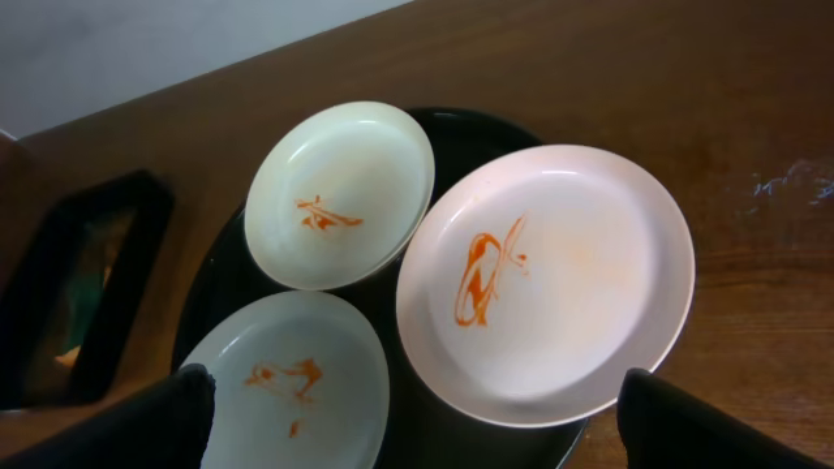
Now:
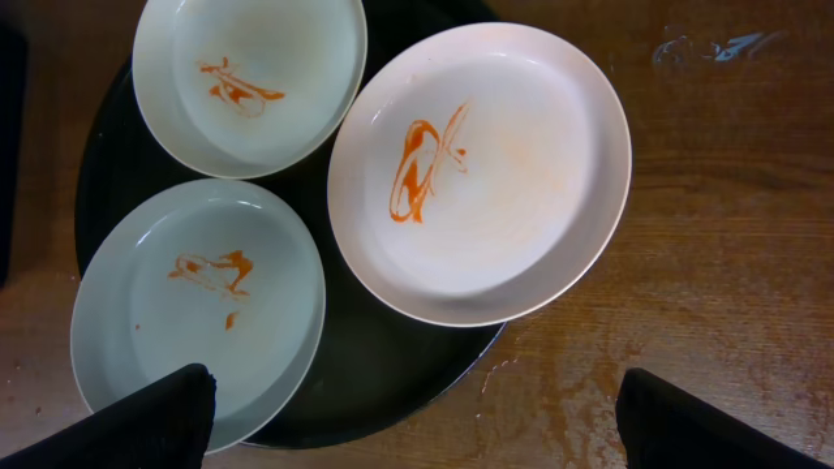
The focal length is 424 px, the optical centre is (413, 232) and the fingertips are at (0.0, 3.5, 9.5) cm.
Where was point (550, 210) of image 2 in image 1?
[615, 307]
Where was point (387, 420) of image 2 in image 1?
out of view
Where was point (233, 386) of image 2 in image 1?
out of view
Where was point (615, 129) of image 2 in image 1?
[672, 226]
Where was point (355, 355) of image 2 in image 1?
out of view
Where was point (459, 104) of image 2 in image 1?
[518, 216]
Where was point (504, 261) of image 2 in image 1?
[572, 360]
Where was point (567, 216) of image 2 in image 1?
[635, 313]
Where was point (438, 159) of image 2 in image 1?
[500, 265]
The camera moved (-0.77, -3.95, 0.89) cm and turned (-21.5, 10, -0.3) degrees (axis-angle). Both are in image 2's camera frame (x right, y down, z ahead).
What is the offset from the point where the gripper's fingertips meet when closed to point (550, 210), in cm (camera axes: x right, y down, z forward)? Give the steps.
Match in image 1: (615, 307)
Lens distortion: small
Without the rotation = (615, 307) rotated by (21.5, -10, 0.3) degrees = (530, 147)
Shift in y = 147 - 210 = -63 px
Pixels from centre = 147 - 232 = -85 px
Depth = (focal length * move down - pixels from centre * move ahead) / shift = (424 * (-3.95) - (-85) * 0.89) / (-63) = (-1674.8 - (-75.65)) / (-63) = -1599.15 / (-63) = 25.4 cm
Right of the camera = (x - centre x) * depth / focal length = (550 - 413) * 25.4 / 424 = 8.2 cm
Down from the camera = (y - centre y) * depth / focal length = (210 - 232) * 25.4 / 424 = -1.3 cm
From the fingertips = (right, down, depth) - fingertips = (8.2, -1.3, 25.4) - (0.0, 3.5, 9.5) = (8.2, -4.8, 15.9) cm
Between the fingers? no
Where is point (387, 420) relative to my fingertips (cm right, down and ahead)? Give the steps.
Match in image 1: out of view, so can't triangulate
Depth by eye ~ 26.2 cm
Right of the camera = (x - centre x) * depth / focal length = (387 - 413) * 26.2 / 424 = -1.6 cm
Down from the camera = (y - centre y) * depth / focal length = (420 - 232) * 26.2 / 424 = 11.6 cm
From the fingertips = (right, down, depth) - fingertips = (-1.6, 11.6, 26.2) - (0.0, 3.5, 9.5) = (-1.6, 8.1, 16.7) cm
Between the fingers? no
